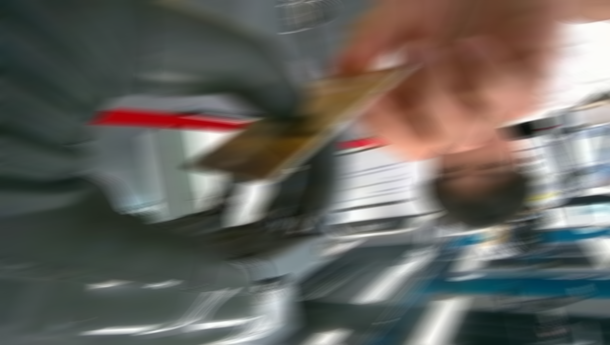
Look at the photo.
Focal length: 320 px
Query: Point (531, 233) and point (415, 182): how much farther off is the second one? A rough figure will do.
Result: 653 centimetres.
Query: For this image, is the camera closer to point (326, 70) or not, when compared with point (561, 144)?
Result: No.
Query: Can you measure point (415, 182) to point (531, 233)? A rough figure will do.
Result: 673 centimetres.
